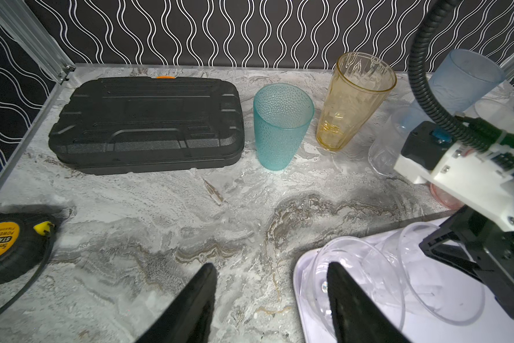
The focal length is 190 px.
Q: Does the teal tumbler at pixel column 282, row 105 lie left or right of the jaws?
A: right
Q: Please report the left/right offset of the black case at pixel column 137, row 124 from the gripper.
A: left 18.7 cm
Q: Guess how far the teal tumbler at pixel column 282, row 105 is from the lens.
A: 28.4 cm
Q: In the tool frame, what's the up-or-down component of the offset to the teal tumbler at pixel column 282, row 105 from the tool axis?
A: up 3.1 cm
